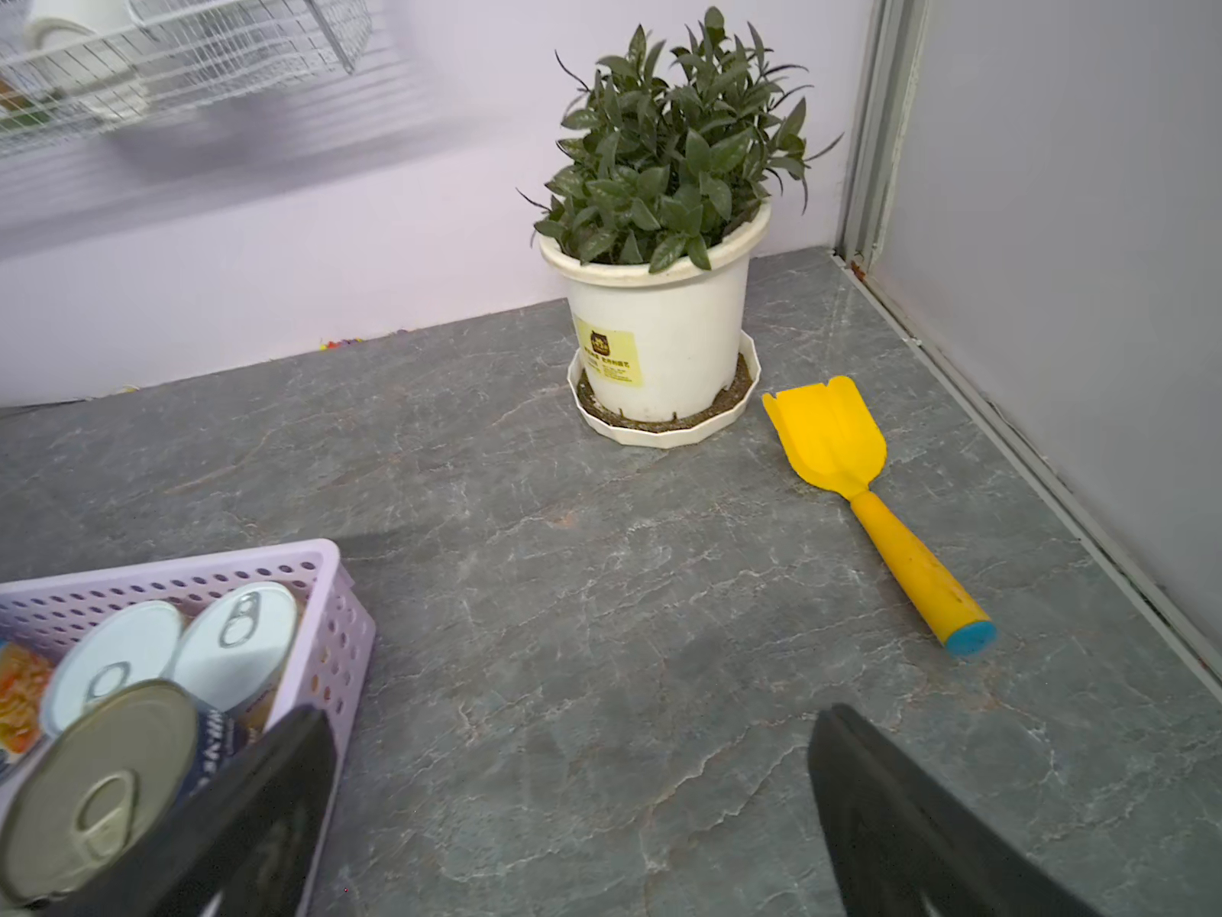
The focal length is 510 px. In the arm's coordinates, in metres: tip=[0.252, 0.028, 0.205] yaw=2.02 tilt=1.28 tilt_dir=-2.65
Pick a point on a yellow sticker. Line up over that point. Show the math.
Yellow sticker: at (610, 360)
Spot straight below the gripper: (634, 915)
Error right in the picture ≈ 0.015 m, ignoring height (the point only appears left of the landing spot because of the viewpoint)
Error up in the picture ≈ 0.295 m
Picture right, in the arm's axes = (cos(yaw), sin(yaw)) = (cos(2.02), sin(2.02)) = (-0.434, 0.901)
Picture up, in the arm's axes = (-sin(yaw), cos(yaw)) = (-0.901, -0.434)
Move = error right × picture right + error up × picture up = 0.015 × (-0.434, 0.901) + 0.295 × (-0.901, -0.434) = (-0.272, -0.115) m
Goal = tip + move = (0.252, 0.028) + (-0.272, -0.115) = (-0.020, -0.087) m
Length of the move = √((-0.272)² + (-0.115)²) = 0.295 m
Lined up before moving (within 0.02 m)? 0.295 ≥ 0.02, so no
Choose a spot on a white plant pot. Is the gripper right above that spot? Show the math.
White plant pot: at (662, 333)
Spot straight below the gripper: (634, 915)
Error right in the picture ≈ 0.053 m
Error up in the picture ≈ 0.282 m
Picture right, in the arm's axes = (cos(yaw), sin(yaw)) = (cos(2.02), sin(2.02)) = (-0.434, 0.901)
Picture up, in the arm's axes = (-sin(yaw), cos(yaw)) = (-0.901, -0.434)
Move = error right × picture right + error up × picture up = 0.053 × (-0.434, 0.901) + 0.282 × (-0.901, -0.434) = (-0.277, -0.075) m
Goal = tip + move = (0.252, 0.028) + (-0.277, -0.075) = (-0.025, -0.047) m
Length of the move = √((-0.277)² + (-0.075)²) = 0.287 m
Lined up (within 0.02 m)? 0.287 ≥ 0.02, so no
